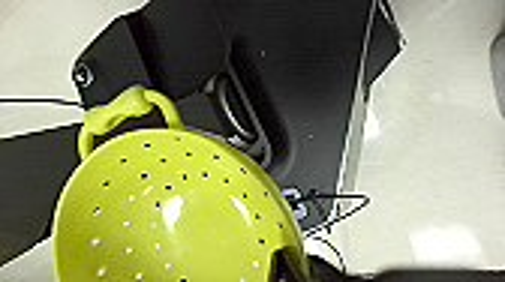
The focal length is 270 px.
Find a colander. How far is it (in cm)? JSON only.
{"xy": [175, 214], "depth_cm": 16.4}
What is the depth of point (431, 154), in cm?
66.2
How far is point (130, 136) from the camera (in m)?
0.141
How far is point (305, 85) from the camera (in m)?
0.415
